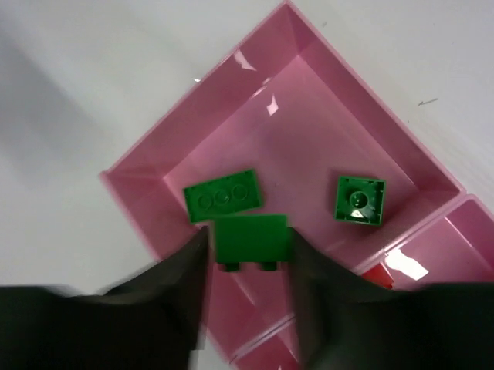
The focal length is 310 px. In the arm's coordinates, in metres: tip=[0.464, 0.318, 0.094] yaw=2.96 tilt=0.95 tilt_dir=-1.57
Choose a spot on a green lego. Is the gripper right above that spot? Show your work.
Green lego: at (234, 193)
Going straight down, the gripper lands at: (246, 232)
Gap right in the picture ~ -0.034 m
Gap up in the picture ~ 0.025 m
Picture right, in the arm's axes = (cos(yaw), sin(yaw)) = (cos(2.96), sin(2.96)) = (-0.984, 0.181)
Picture up, in the arm's axes = (-sin(yaw), cos(yaw)) = (-0.181, -0.984)
Move = gap right * picture right + gap up * picture up = -0.034 * (-0.984, 0.181) + 0.025 * (-0.181, -0.984) = (0.029, -0.031) m
Goal = tip + move = (0.464, 0.318) + (0.029, -0.031) = (0.493, 0.287) m
Distance to move = sqrt(0.029**2 + (-0.031)**2) = 0.042 m
Lined up (within 0.02 m)? 0.042 >= 0.02, so no
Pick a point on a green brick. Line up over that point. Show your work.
Green brick: at (252, 238)
Going straight down, the gripper lands at: (246, 232)
Gap right in the picture ~ 0.008 m
Gap up in the picture ~ -0.001 m
Picture right, in the arm's axes = (cos(yaw), sin(yaw)) = (cos(2.96), sin(2.96)) = (-0.984, 0.181)
Picture up, in the arm's axes = (-sin(yaw), cos(yaw)) = (-0.181, -0.984)
Move = gap right * picture right + gap up * picture up = 0.008 * (-0.984, 0.181) + (-0.001) * (-0.181, -0.984) = (-0.008, 0.002) m
Goal = tip + move = (0.464, 0.318) + (-0.008, 0.002) = (0.456, 0.320) m
Distance to move = sqrt((-0.008)**2 + 0.002**2) = 0.008 m
Lined up already (within 0.02 m)? 0.008 < 0.02, so yes
